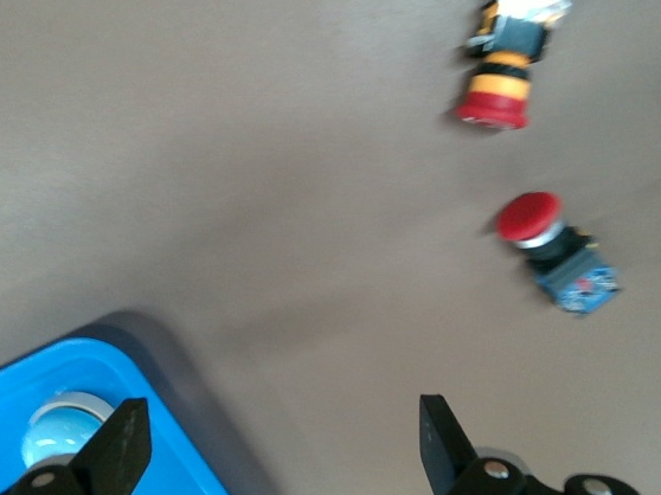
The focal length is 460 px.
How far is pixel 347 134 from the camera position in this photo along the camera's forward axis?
0.908 ft

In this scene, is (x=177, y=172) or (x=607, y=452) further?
(x=607, y=452)

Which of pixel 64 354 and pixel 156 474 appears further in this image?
pixel 156 474

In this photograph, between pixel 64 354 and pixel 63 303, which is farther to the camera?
pixel 63 303

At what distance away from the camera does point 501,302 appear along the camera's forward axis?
1.036 ft

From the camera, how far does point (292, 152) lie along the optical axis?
0.916ft

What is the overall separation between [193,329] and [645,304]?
0.311m

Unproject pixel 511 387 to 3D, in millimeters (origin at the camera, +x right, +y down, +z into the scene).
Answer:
(131, 102, 338)

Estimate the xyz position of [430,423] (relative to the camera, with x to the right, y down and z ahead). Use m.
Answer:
(0.029, 0.051, 0.134)

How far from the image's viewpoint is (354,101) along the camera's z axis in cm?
27.1

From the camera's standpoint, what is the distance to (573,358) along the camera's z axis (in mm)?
332

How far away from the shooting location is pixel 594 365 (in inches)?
13.15

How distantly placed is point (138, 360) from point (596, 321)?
322mm

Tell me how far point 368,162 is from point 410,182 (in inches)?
1.15

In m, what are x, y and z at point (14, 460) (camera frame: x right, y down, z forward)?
(-0.241, 0.163, 0.342)

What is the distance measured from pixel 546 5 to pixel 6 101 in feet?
1.012

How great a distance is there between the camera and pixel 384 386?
0.334 metres

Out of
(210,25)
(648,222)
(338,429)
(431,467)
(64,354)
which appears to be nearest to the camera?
(431,467)

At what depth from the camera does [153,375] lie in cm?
32.6

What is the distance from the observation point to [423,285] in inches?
12.21

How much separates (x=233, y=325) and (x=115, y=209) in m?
0.109

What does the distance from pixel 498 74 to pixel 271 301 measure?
194 millimetres

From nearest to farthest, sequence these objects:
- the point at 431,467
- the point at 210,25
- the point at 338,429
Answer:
the point at 431,467, the point at 210,25, the point at 338,429
